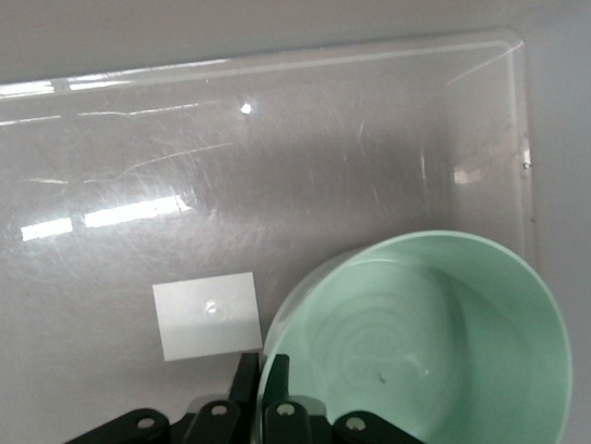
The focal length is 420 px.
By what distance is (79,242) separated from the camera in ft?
0.602

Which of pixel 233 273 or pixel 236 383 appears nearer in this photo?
pixel 236 383

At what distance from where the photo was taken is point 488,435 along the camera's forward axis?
6.85 inches

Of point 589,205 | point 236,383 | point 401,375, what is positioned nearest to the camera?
point 236,383

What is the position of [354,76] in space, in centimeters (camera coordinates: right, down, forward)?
(2.6, -6.4, 18.6)

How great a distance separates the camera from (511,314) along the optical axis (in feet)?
0.563

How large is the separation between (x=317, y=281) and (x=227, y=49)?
0.336ft

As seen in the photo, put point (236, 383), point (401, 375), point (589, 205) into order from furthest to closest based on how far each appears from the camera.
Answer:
point (401, 375) → point (589, 205) → point (236, 383)

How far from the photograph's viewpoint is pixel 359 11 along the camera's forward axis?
0.169 metres

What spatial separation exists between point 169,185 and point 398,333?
124 millimetres

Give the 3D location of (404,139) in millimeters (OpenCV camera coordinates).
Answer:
(49, -37, 189)

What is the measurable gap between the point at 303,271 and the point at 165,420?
9.5 cm

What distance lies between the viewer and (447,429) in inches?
7.47

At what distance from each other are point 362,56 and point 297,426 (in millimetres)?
150

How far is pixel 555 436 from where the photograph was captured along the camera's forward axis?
0.153 m

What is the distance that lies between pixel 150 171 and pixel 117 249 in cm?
3.8

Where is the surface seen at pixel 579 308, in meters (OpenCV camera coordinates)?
(0.131, 0.040, 0.193)

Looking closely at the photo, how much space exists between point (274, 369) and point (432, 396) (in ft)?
0.313

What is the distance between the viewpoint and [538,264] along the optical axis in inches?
7.75

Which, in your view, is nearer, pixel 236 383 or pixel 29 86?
pixel 236 383

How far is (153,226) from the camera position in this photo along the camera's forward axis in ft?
0.607

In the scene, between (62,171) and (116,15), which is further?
(62,171)

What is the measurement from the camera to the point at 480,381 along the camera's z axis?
7.32 inches
